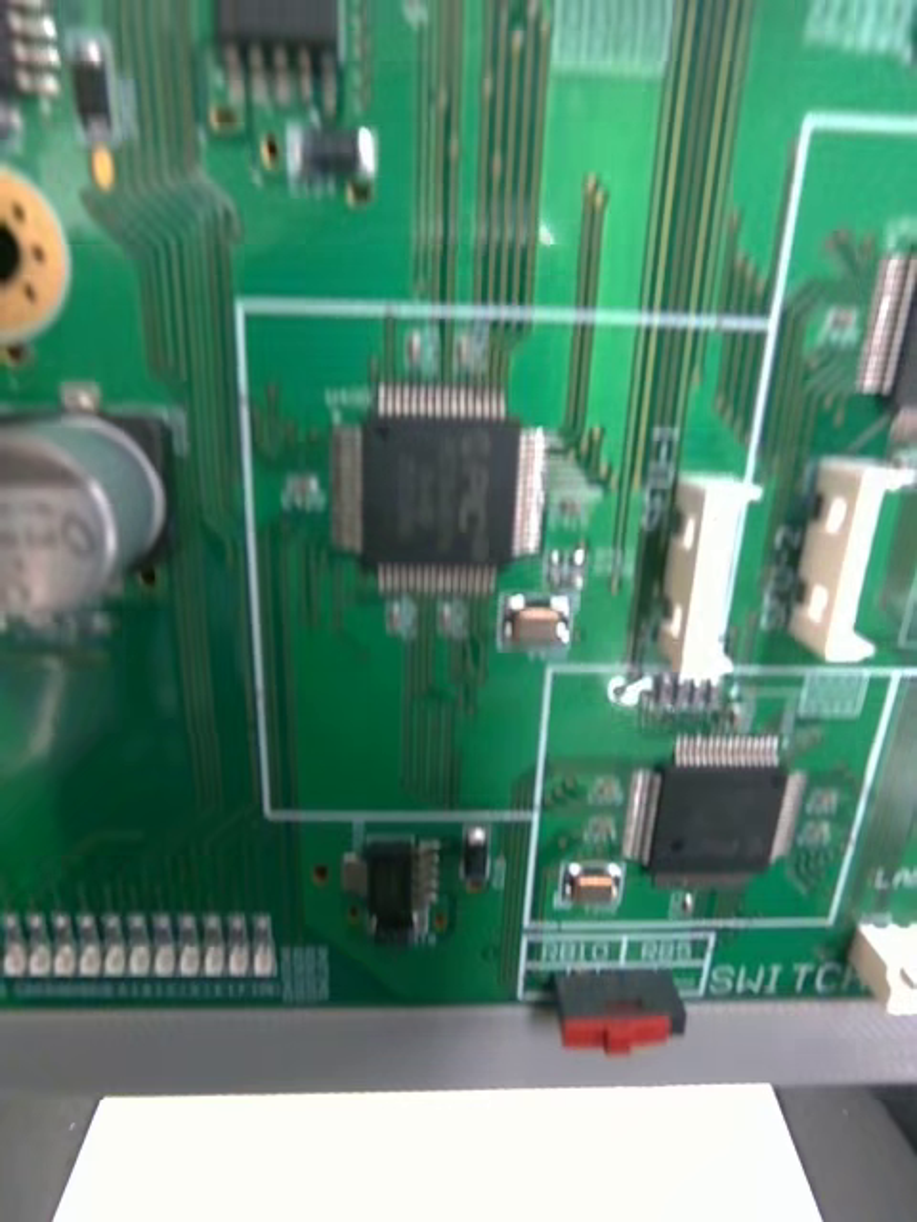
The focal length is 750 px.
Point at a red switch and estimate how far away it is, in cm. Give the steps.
Position in the image: (616, 1009)
Endpoints: (558, 1011), (684, 1011)
Apparent size = 684 - 558 = 126 px
True size ~ 1.0 cm
Depth = focal length * true size / apparent size = 750 * 1.0 / 126 = 6.0 cm
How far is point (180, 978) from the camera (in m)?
0.062
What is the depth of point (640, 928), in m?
0.062
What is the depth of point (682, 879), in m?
0.060
